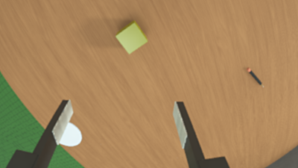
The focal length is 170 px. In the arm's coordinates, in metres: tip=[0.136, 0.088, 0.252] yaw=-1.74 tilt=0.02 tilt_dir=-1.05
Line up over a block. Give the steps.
Block: pixel (131, 37)
Spot straight below the gripper: (128, 41)
Error right in the image ≈ 0.006 m
Error up in the image ≈ 0.009 m
Image right, in the arm's axes = (cos(yaw), sin(yaw)) = (cos(-1.74), sin(-1.74)) = (-0.168, -0.986)
Image up, in the arm's axes = (-sin(yaw), cos(yaw)) = (0.986, -0.168)
Move = error right * image right + error up * image up = 0.006 * (-0.168, -0.986) + 0.009 * (0.986, -0.168) = (0.008, -0.007) m
New position = tip + move = (0.136, 0.088) + (0.008, -0.007) = (0.144, 0.081) m
Distance to move = sqrt(0.008^2 + (-0.007)^2) = 0.011 m
Lined up to begin with (within 0.02 m)? 0.011 < 0.02, so yes
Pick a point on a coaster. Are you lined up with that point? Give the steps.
Coaster: pixel (71, 135)
Spot straight below the gripper: (128, 41)
Error right in the image ≈ -0.174 m
Error up in the image ≈ -0.277 m
Image right, in the arm's axes = (cos(yaw), sin(yaw)) = (cos(-1.74), sin(-1.74)) = (-0.168, -0.986)
Image up, in the arm's axes = (-sin(yaw), cos(yaw)) = (0.986, -0.168)
Move = error right * image right + error up * image up = -0.174 * (-0.168, -0.986) + (-0.277) * (0.986, -0.168) = (-0.244, 0.218) m
New position = tip + move = (0.136, 0.088) + (-0.244, 0.218) = (-0.108, 0.306) m
Distance to move = sqrt((-0.244)^2 + 0.218^2) = 0.327 m
Lined up (within 0.02 m)? 0.327 >= 0.02, so no
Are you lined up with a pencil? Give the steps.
Pencil: pixel (254, 76)
Spot straight below the gripper: (128, 41)
Error right in the image ≈ 0.330 m
Error up in the image ≈ -0.088 m
Image right, in the arm's axes = (cos(yaw), sin(yaw)) = (cos(-1.74), sin(-1.74)) = (-0.168, -0.986)
Image up, in the arm's axes = (-sin(yaw), cos(yaw)) = (0.986, -0.168)
Move = error right * image right + error up * image up = 0.330 * (-0.168, -0.986) + (-0.088) * (0.986, -0.168) = (-0.142, -0.311) m
New position = tip + move = (0.136, 0.088) + (-0.142, -0.311) = (-0.006, -0.223) m
Distance to move = sqrt((-0.142)^2 + (-0.311)^2) = 0.342 m
Lined up (within 0.02 m)? 0.342 >= 0.02, so no
